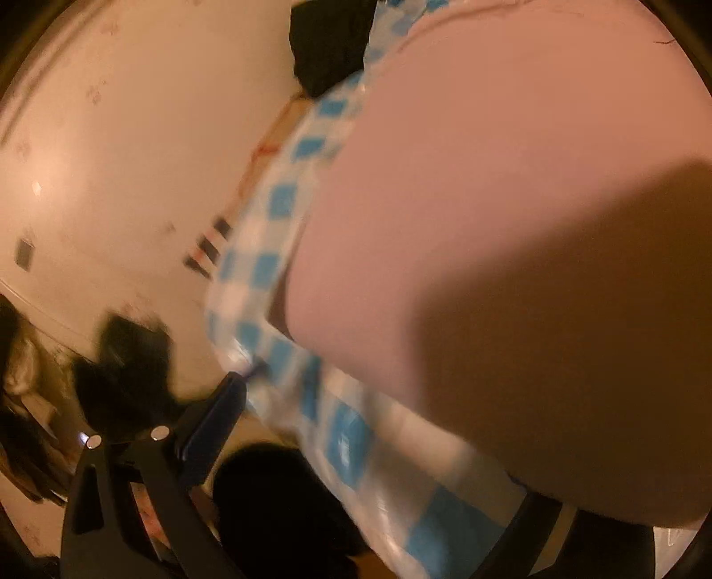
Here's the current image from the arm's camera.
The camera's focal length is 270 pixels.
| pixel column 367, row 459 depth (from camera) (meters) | 0.17 |
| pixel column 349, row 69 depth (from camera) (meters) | 0.53 |
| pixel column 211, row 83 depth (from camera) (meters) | 0.54 |
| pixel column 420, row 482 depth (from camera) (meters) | 0.13 |
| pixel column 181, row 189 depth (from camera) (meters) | 0.58 |
